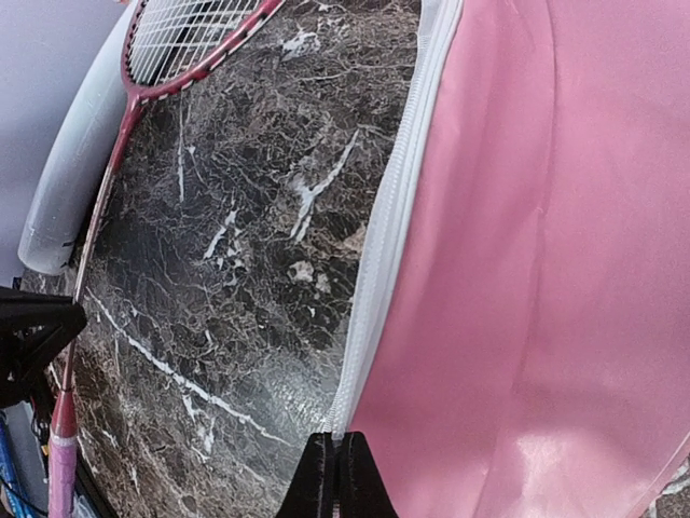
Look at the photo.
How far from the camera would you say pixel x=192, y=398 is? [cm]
About 23.0 centimetres
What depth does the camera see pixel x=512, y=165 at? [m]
About 0.139 metres
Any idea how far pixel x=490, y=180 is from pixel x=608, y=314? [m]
About 0.074 metres
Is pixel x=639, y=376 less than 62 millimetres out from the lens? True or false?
False
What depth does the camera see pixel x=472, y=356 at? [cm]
About 13.8 centimetres
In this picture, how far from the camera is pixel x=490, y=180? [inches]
About 5.6 inches
